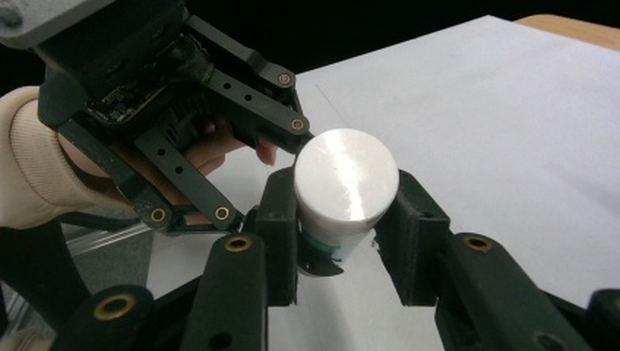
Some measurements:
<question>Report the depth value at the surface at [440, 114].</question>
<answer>314mm</answer>
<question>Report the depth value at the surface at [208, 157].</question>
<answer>180mm</answer>
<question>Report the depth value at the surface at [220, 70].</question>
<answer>134mm</answer>
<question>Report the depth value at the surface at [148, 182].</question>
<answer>117mm</answer>
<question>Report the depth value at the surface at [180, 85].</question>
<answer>129mm</answer>
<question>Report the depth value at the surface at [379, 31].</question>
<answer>972mm</answer>
